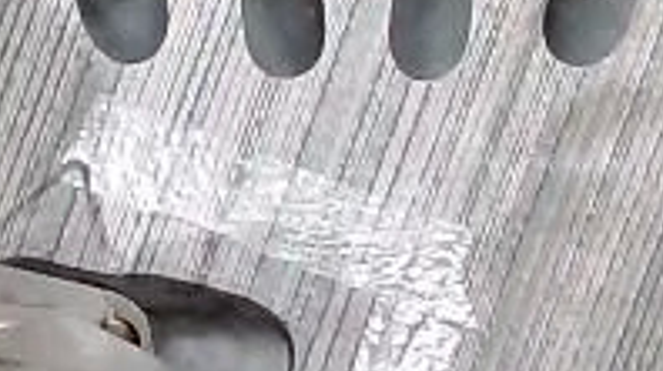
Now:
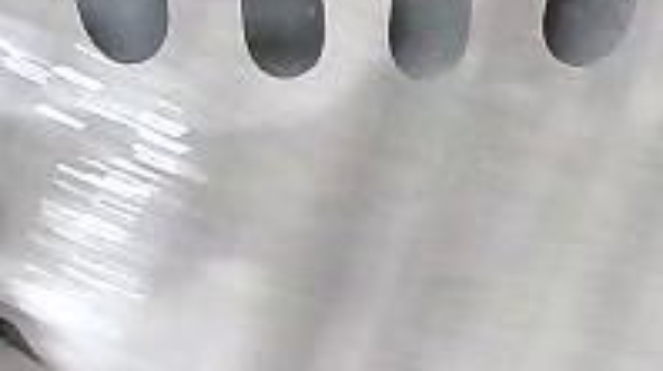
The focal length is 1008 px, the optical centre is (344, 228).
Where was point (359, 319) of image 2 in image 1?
out of view
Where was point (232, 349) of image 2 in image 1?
out of view
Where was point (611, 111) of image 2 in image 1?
out of view
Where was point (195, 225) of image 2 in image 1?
out of view
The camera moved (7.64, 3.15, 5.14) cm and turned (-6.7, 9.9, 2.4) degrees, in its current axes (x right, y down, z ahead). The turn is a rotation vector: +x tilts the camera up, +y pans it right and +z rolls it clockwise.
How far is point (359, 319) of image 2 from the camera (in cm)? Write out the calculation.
Same point in image 1: out of view, so can't triangulate
Depth by eye ≈ 60.4 cm
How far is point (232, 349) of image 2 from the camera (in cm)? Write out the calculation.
Same point in image 1: out of view, so can't triangulate
Depth by eye ≈ 58.6 cm
